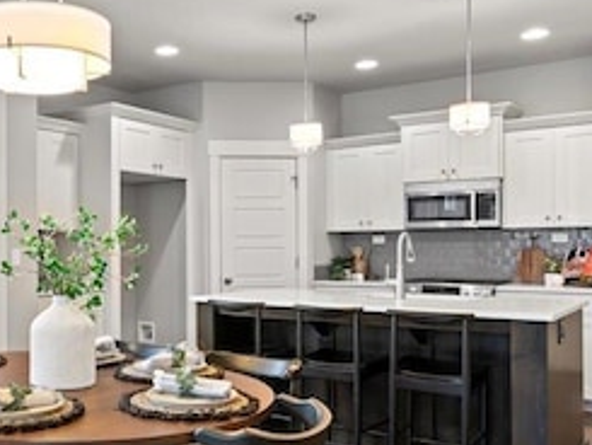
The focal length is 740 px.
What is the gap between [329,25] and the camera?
17.7 feet

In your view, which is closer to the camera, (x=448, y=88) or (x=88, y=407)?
(x=88, y=407)

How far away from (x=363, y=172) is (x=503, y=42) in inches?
66.3

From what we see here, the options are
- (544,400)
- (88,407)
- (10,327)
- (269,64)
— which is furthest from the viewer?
(269,64)

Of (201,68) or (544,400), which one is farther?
(201,68)

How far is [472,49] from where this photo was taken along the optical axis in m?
6.33

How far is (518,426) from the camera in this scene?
3.92 metres

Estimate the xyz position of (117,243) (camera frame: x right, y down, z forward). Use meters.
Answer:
(-0.58, 0.07, 2.31)

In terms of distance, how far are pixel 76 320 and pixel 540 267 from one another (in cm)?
523

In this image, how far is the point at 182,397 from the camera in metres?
2.16

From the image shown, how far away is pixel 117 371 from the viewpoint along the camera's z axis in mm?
2692

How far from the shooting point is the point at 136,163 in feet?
19.3

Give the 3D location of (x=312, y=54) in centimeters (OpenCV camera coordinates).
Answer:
(9, -134, 615)

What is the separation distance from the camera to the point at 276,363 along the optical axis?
2970 millimetres

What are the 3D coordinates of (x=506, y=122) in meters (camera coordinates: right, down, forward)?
(1.64, -0.81, 6.63)

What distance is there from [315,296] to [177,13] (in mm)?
2035

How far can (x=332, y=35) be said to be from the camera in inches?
222

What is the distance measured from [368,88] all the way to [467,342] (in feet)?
13.9

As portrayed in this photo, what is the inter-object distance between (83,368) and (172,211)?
4.39 metres

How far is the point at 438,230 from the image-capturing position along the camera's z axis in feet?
23.7

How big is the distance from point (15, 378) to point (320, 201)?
4959 millimetres

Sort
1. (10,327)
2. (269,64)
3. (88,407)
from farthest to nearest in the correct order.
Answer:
(269,64) > (10,327) > (88,407)
